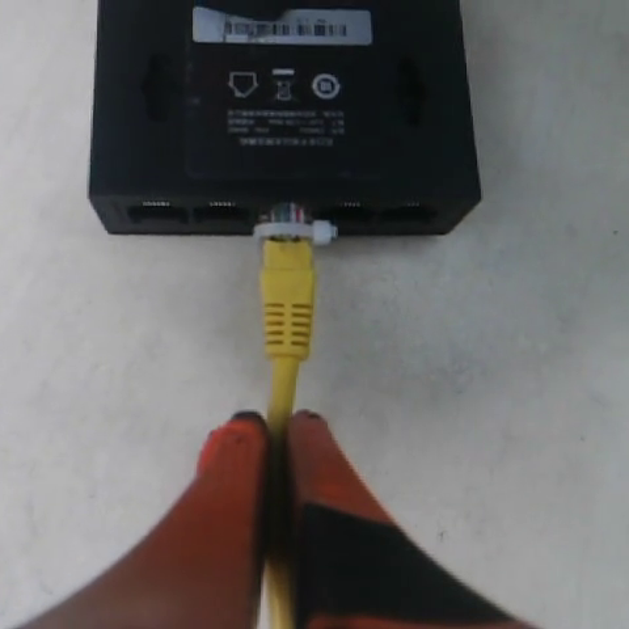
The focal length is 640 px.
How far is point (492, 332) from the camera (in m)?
0.16
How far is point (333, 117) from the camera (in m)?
0.14
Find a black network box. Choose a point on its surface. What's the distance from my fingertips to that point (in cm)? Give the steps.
Where the fingertips would meet: pixel (281, 457), depth ≈ 12.0 cm
Black network box: pixel (325, 105), depth ≈ 14.2 cm
Forward = object depth - fingertip depth = 14.2 - 12.0 = 2.2 cm
Right of the fingertips ≈ 1.0 cm
Down from the fingertips ≈ -7.1 cm
Straight-line distance = √(forward² + right² + down²) = √(2.2² + 1.0² + (-7.1)²) = 7.5 cm
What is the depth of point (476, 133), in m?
0.17
